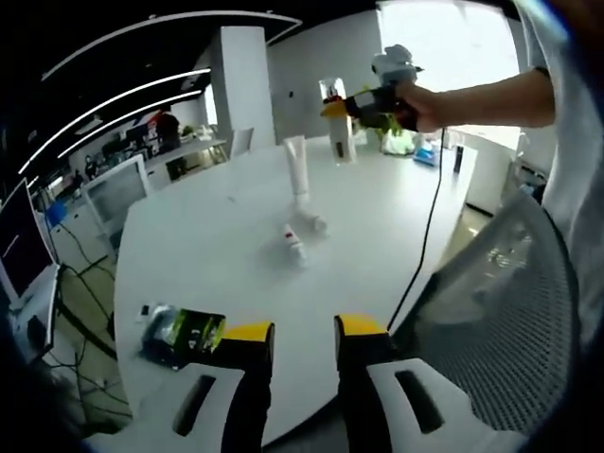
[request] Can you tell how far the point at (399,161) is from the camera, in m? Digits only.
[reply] 0.842
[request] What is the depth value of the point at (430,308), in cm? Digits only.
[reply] 24.2
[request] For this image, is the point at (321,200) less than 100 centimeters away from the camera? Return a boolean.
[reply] true
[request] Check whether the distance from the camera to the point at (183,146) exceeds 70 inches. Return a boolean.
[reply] true
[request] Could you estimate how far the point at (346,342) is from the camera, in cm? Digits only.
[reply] 7.9
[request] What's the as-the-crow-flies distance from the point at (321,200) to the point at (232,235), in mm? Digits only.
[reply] 260
